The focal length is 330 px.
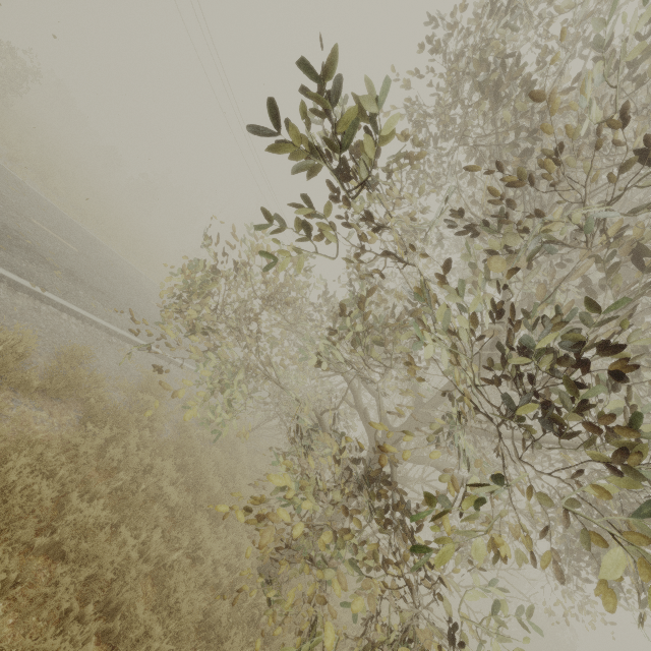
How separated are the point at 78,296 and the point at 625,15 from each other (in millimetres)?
10791

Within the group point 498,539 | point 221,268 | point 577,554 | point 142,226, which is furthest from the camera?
point 221,268

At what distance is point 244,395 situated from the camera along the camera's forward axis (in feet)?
25.3

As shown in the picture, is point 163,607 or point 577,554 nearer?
point 163,607

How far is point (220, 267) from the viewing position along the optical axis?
35.0 metres

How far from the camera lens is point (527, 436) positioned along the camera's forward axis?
2.18m

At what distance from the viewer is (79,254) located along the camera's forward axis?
10.7 m

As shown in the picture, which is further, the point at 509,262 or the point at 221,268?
the point at 221,268

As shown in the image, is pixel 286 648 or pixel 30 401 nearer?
pixel 286 648

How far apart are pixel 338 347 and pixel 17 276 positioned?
23.9 ft

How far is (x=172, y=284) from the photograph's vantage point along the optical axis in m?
21.7

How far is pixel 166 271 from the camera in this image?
2273cm

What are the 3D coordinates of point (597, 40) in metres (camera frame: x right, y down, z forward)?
(1.51, -1.58, 1.80)

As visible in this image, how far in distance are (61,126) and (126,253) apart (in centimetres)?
2266

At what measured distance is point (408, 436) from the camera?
2334mm

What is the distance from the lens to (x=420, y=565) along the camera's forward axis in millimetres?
1991

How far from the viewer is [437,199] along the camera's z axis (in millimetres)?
11250

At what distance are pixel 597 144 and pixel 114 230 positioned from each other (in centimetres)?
2056

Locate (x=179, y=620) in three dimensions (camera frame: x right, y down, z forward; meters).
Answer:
(-1.89, 3.83, 4.22)

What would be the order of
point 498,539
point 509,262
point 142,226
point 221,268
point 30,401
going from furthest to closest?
point 221,268 → point 142,226 → point 30,401 → point 509,262 → point 498,539

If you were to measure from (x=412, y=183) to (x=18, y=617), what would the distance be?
25.7ft

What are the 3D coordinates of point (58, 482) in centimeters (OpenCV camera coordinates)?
(-381, 224, 464)
